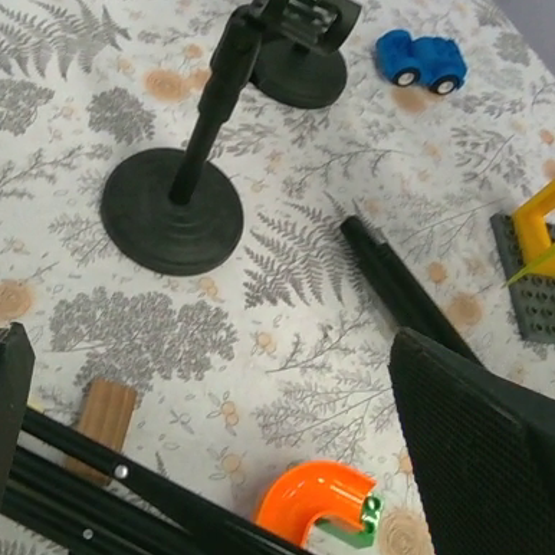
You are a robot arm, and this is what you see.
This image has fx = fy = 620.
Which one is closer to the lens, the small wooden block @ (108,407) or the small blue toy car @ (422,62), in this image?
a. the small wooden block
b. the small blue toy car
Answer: a
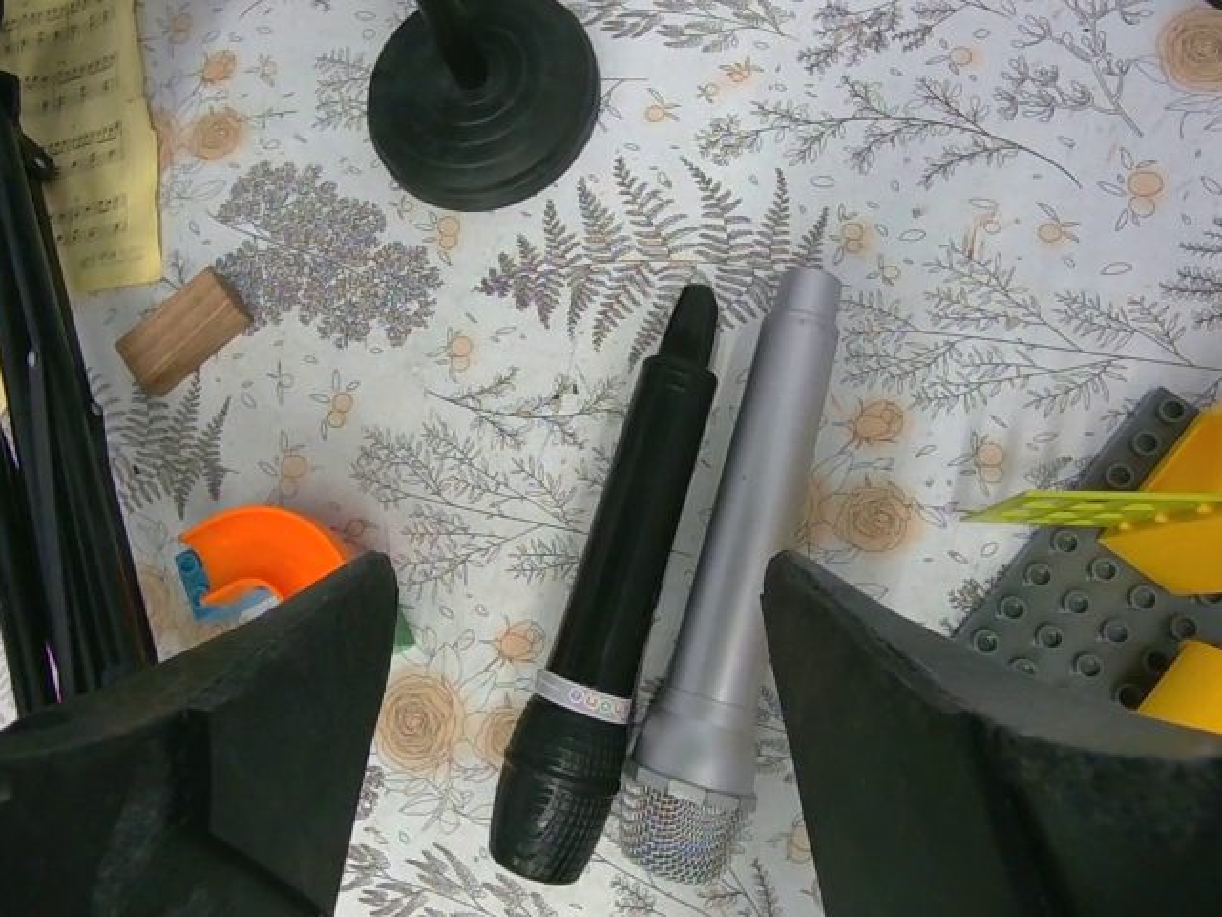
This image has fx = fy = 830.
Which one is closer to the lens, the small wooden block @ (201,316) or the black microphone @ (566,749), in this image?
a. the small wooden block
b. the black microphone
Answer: b
